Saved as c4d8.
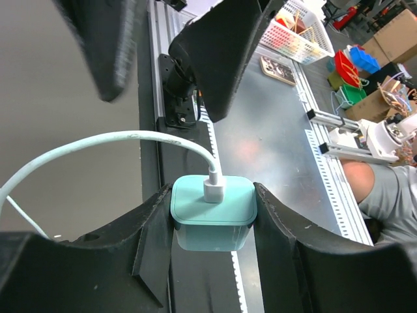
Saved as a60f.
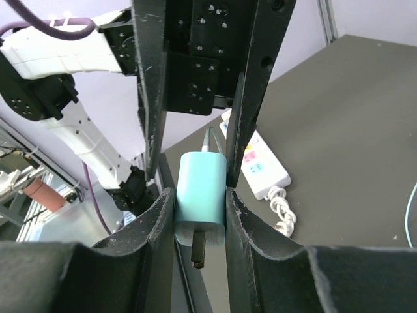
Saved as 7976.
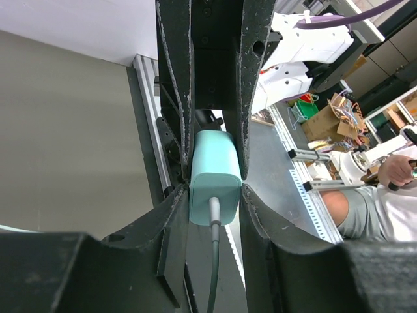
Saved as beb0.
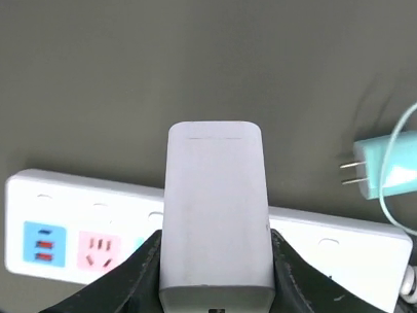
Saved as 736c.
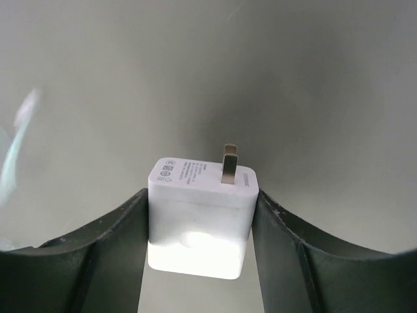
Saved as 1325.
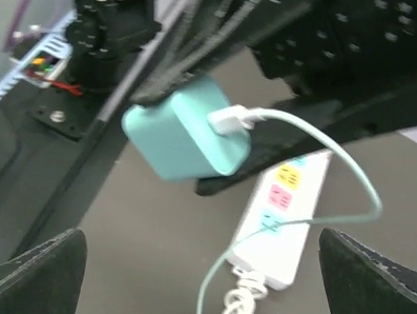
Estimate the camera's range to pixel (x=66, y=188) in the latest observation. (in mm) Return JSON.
{"answer_mm": 468}
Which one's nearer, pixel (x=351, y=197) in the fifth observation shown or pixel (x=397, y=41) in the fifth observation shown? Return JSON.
{"answer": "pixel (x=397, y=41) in the fifth observation shown"}
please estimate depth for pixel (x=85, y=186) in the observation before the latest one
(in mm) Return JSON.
{"answer_mm": 268}
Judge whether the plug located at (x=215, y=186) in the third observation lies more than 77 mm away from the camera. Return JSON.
{"answer": true}
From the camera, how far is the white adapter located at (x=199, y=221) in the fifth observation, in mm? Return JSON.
{"answer_mm": 124}
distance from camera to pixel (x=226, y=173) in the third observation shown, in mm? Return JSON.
{"answer_mm": 129}
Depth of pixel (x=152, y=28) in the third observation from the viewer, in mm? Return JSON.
{"answer_mm": 630}
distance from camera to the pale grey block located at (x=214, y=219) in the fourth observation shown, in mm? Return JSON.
{"answer_mm": 112}
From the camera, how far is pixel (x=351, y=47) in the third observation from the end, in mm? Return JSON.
{"answer_mm": 294}
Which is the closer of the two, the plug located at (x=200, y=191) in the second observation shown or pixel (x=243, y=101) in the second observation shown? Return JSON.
{"answer": "plug located at (x=200, y=191) in the second observation shown"}
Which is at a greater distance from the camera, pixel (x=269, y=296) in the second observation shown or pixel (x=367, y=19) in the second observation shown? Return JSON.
{"answer": "pixel (x=367, y=19) in the second observation shown"}
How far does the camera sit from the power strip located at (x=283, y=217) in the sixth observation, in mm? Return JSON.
{"answer_mm": 510}
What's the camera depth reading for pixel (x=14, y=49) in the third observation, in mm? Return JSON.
{"answer_mm": 474}
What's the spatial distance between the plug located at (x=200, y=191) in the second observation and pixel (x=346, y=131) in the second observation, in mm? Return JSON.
{"answer_mm": 521}
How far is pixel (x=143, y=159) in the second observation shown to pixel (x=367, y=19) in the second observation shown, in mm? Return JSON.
{"answer_mm": 802}
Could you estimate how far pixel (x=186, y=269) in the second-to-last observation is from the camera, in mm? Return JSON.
{"answer_mm": 137}
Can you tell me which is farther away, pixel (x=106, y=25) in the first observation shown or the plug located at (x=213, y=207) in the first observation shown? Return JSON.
{"answer": "plug located at (x=213, y=207) in the first observation shown"}
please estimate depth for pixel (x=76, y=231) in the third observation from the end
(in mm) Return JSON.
{"answer_mm": 298}
